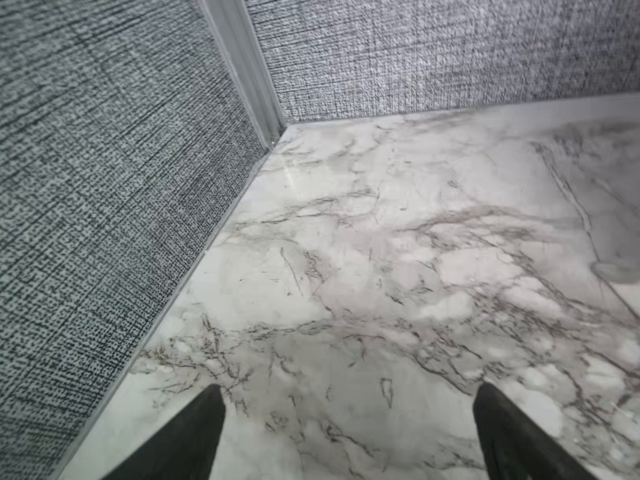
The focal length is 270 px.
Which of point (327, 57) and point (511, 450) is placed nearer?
point (511, 450)

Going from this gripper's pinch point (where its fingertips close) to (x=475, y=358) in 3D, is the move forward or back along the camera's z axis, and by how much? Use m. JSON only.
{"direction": "forward", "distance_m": 0.059}

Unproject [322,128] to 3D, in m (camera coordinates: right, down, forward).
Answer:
(0.005, -0.148, 0.384)

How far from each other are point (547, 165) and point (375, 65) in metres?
0.252

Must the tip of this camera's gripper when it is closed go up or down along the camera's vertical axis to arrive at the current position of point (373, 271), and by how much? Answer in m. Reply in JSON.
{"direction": "up", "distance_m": 0.028}

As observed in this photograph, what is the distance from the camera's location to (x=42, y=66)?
237 mm

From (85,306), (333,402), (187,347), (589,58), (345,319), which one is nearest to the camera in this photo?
(333,402)

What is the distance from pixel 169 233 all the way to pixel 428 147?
1.031ft

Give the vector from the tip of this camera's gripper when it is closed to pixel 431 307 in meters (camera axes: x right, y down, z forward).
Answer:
(0.069, -0.008, 0.086)

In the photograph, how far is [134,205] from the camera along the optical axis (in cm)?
30.7

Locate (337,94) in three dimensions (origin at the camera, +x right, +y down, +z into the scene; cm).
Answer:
(2.8, -20.8, 41.2)

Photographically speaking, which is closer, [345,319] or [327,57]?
[345,319]

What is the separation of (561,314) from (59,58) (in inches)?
16.49

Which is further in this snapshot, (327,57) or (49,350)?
(327,57)

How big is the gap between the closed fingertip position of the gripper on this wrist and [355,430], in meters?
0.075

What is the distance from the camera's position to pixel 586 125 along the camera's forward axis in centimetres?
24.5

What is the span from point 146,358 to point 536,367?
275mm

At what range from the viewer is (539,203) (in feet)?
0.682

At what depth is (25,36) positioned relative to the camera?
226mm

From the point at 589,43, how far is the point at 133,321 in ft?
1.897

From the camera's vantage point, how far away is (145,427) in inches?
7.38

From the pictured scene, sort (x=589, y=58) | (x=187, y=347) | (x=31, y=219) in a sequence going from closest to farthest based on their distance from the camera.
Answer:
(x=187, y=347) < (x=31, y=219) < (x=589, y=58)

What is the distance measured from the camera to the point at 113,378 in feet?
0.809

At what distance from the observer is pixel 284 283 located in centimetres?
22.8

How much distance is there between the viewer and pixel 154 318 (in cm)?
26.8

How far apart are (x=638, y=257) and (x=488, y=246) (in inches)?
3.48

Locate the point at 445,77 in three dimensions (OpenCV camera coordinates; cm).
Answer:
(17.3, -20.8, 35.6)
